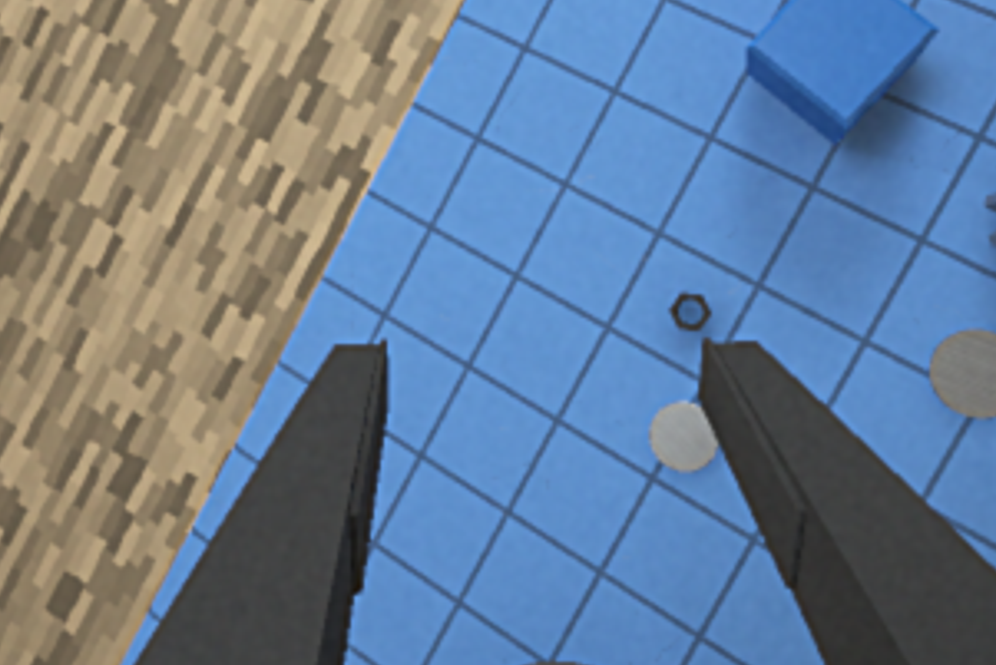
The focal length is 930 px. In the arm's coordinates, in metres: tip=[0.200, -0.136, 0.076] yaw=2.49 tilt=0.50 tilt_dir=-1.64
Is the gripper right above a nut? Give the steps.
Nut: at (679, 322)
Where the gripper would land: (653, 323)
Offset right in the image ≈ 0.007 m
Offset up in the image ≈ 0.000 m
Image right, in the arm's axes = (cos(yaw), sin(yaw)) = (cos(2.49), sin(2.49)) = (-0.795, 0.606)
Image up, in the arm's axes = (-sin(yaw), cos(yaw)) = (-0.606, -0.795)
Move = offset right · image right + offset up · image up = 0.007 · (-0.795, 0.606) + 0.000 · (-0.606, -0.795) = (-0.006, 0.004) m
Goal = tip + move = (0.200, -0.136) + (-0.006, 0.004) = (0.194, -0.132) m
Distance to move = √((-0.006)² + 0.004²) = 0.007 m
Lined up (within 0.02 m)? 0.007 < 0.02, so yes
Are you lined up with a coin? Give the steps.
Coin: at (683, 438)
Where the gripper would land: (653, 323)
Offset right in the image ≈ 0.008 m
Offset up in the image ≈ -0.030 m
Image right, in the arm's axes = (cos(yaw), sin(yaw)) = (cos(2.49), sin(2.49)) = (-0.795, 0.606)
Image up, in the arm's axes = (-sin(yaw), cos(yaw)) = (-0.606, -0.795)
Move = offset right · image right + offset up · image up = 0.008 · (-0.795, 0.606) + (-0.030) · (-0.606, -0.795) = (0.012, 0.029) m
Goal = tip + move = (0.200, -0.136) + (0.012, 0.029) = (0.212, -0.107) m
Distance to move = √(0.012² + 0.029²) = 0.031 m
Lined up (within 0.02 m)? 0.031 ≥ 0.02, so no
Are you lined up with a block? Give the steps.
Block: at (838, 47)
Where the gripper would land: (653, 323)
Offset right in the image ≈ 0.047 m
Offset up in the image ≈ 0.065 m
Image right, in the arm's axes = (cos(yaw), sin(yaw)) = (cos(2.49), sin(2.49)) = (-0.795, 0.606)
Image up, in the arm's axes = (-sin(yaw), cos(yaw)) = (-0.606, -0.795)
Move = offset right · image right + offset up · image up = 0.047 · (-0.795, 0.606) + 0.065 · (-0.606, -0.795) = (-0.077, -0.023) m
Goal = tip + move = (0.200, -0.136) + (-0.077, -0.023) = (0.123, -0.159) m
Distance to move = √((-0.077)² + (-0.023)²) = 0.080 m
Lined up (within 0.02 m)? 0.080 ≥ 0.02, so no
